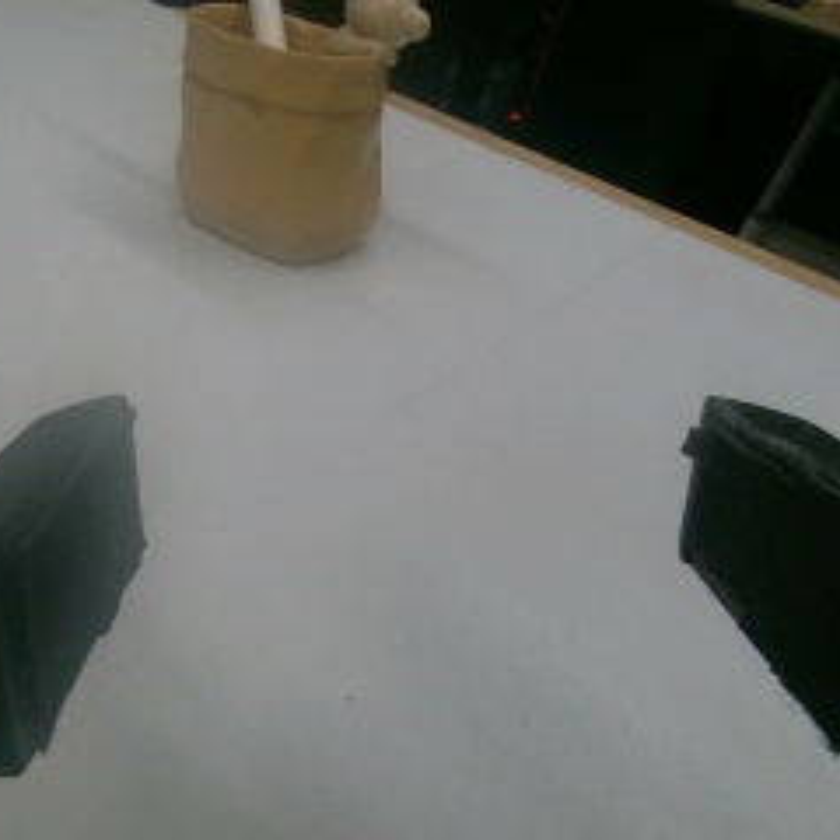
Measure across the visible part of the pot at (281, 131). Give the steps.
Actual span: about 7.6 cm
Opposite edges: (182, 128), (381, 142)
Span in pixels = sqrt((381 - 182)^2 + (142 - 128)^2) = 199 px
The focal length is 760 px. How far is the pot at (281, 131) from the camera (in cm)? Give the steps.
Depth = focal length * actual span / span in pixels = 760 * 7.6 / 199 = 29.0 cm
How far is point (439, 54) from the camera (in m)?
1.729
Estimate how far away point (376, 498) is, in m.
0.207
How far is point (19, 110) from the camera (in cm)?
37.2
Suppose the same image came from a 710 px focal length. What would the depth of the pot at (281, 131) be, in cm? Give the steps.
Depth = focal length * actual span / span in pixels = 710 * 7.6 / 199 = 27.1 cm
